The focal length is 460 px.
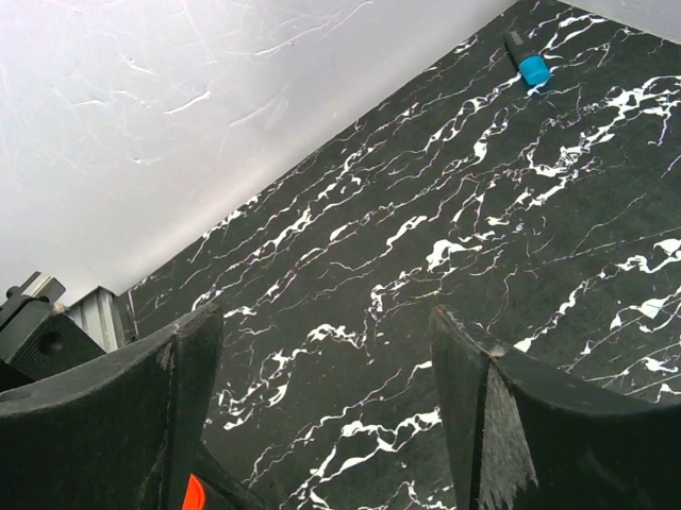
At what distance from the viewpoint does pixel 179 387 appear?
4.38 inches

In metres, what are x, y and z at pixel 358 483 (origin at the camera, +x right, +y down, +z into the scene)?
(0.015, 0.193, 0.385)

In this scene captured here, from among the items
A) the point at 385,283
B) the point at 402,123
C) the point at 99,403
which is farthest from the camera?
the point at 402,123

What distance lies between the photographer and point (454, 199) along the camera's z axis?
1.647ft

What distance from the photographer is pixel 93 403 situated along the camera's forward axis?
7.4 cm

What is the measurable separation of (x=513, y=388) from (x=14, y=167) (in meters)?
0.600

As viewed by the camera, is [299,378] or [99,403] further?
[299,378]

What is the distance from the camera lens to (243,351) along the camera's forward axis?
0.508 meters

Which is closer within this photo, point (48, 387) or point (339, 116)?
point (48, 387)

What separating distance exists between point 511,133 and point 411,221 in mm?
153

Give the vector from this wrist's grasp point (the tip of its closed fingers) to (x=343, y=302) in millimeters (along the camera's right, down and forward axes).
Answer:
(8, 31, 340)

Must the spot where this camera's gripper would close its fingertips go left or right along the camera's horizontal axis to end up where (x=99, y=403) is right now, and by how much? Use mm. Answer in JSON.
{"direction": "left", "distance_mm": 34}

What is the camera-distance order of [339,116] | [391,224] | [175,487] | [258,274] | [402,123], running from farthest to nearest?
[339,116]
[402,123]
[258,274]
[391,224]
[175,487]

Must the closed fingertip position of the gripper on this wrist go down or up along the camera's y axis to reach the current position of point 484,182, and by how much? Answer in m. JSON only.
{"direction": "up", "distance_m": 0.098}

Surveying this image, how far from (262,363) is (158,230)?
0.274m

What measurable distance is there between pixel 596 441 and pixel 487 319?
1.250 ft

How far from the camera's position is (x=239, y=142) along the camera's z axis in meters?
0.617

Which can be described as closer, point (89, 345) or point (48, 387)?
point (48, 387)

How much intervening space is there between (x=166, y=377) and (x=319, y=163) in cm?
54.1

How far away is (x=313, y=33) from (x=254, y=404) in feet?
1.448

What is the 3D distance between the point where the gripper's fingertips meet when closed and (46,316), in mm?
94

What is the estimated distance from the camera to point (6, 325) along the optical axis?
6.14 inches

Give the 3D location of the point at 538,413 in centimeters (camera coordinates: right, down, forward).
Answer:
(2.9, 2.3, 6.6)

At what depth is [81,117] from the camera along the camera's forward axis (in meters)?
0.514

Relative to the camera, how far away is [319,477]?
0.401 metres

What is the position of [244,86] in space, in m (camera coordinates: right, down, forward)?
(-0.119, -0.209, 0.574)

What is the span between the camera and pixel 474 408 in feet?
0.323
